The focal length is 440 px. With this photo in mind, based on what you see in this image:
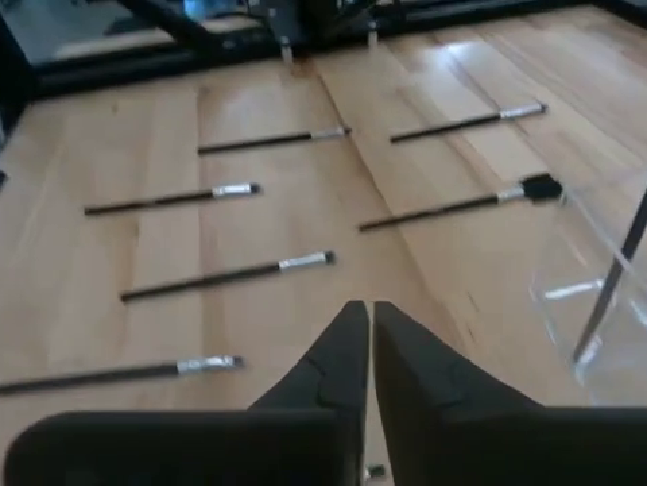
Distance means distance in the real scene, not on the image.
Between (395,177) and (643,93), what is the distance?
267mm

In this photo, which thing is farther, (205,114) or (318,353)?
(205,114)

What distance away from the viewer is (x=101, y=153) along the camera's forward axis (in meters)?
0.41

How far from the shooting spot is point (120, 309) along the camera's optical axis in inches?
10.95

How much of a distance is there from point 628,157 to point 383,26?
12.91 inches

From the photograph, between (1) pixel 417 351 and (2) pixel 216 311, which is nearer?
(1) pixel 417 351

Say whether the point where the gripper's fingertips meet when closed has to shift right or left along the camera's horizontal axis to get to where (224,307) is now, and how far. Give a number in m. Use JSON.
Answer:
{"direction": "left", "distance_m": 0.073}

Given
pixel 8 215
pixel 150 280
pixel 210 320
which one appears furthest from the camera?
pixel 8 215

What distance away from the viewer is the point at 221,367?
242 mm

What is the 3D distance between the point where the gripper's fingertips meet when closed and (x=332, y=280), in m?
0.17

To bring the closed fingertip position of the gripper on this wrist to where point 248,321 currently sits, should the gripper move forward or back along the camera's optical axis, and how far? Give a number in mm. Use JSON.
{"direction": "forward", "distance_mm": 154}

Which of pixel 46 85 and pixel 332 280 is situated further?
pixel 46 85

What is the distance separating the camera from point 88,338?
0.27m

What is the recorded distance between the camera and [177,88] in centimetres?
49.8

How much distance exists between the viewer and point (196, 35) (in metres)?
0.50

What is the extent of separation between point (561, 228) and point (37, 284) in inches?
14.25

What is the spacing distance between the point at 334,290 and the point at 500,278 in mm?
103

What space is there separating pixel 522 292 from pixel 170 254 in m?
0.23

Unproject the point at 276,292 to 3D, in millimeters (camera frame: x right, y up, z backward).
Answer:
(-29, -31, -277)

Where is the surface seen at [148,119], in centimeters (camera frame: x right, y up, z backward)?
(-18.0, 12.7, -45.3)

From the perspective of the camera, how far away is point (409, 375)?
0.238ft

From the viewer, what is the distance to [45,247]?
32.7cm

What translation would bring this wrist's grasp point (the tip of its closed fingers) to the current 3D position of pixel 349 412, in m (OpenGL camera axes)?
(-0.008, -0.003, 0.052)

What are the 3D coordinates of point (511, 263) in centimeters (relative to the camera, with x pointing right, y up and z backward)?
(12.0, -1.3, -27.6)

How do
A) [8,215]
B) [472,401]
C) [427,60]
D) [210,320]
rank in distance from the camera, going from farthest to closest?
[427,60] → [8,215] → [210,320] → [472,401]

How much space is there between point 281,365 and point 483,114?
0.30 metres

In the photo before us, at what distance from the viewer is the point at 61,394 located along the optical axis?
24.0cm
